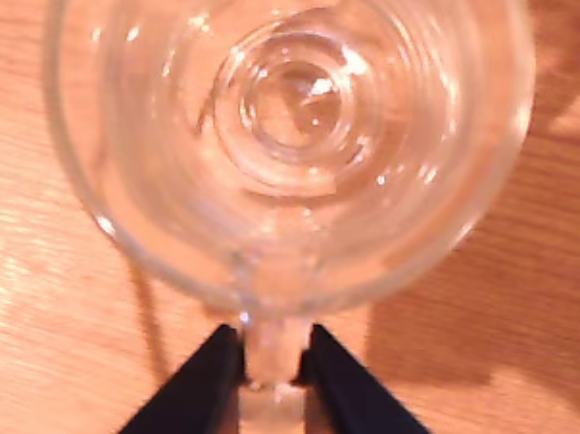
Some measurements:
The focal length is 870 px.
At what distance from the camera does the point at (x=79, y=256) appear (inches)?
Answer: 9.0 inches or so.
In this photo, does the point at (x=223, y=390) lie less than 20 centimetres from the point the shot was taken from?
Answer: yes
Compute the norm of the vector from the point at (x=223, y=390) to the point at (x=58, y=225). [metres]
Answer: Approximately 0.133 metres.
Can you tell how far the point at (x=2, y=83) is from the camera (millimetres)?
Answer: It's 225 millimetres away.
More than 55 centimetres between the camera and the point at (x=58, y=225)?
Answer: no
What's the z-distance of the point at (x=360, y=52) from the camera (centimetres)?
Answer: About 21.9 centimetres from the camera.
